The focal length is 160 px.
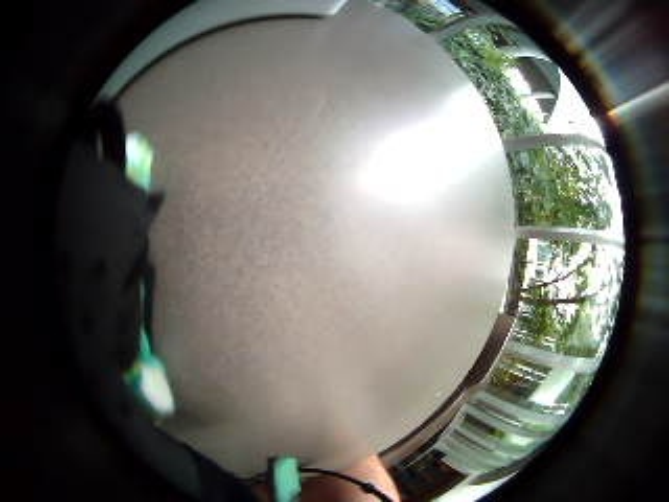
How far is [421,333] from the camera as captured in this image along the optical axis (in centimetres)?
9.2

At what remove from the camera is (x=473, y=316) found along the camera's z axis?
112 mm

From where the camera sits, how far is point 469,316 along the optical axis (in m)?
0.113

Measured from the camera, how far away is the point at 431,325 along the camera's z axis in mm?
95
